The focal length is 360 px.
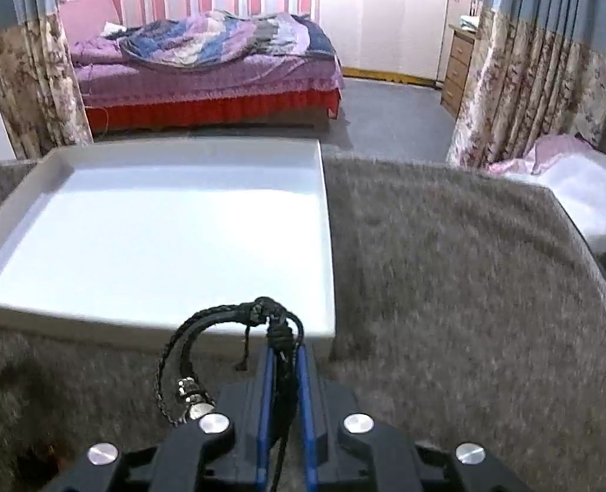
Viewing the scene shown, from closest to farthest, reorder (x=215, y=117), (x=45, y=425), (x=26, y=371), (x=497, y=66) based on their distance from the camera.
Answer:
(x=45, y=425)
(x=26, y=371)
(x=497, y=66)
(x=215, y=117)

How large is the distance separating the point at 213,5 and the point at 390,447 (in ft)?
13.645

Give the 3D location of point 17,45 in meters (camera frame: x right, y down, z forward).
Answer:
(-1.212, -0.889, 1.023)

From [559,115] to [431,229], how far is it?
1.521 m

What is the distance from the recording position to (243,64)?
1865 mm

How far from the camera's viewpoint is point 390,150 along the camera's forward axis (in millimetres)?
2106

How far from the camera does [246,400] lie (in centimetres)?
8.5

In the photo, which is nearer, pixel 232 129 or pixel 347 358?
pixel 347 358

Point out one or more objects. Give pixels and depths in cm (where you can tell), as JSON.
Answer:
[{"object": "braided bracelet", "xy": [218, 320]}, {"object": "tray", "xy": [323, 249], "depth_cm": 26.7}]

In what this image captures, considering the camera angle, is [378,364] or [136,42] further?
[136,42]

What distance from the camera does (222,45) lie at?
6.323 feet

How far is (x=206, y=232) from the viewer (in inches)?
12.29

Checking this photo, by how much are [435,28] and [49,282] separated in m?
3.682

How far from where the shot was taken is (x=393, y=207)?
357 mm

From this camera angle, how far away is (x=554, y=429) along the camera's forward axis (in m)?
0.186

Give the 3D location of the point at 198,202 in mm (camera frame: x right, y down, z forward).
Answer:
(-101, -43, 343)

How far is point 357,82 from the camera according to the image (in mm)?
3102

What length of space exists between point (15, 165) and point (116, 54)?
2025 mm
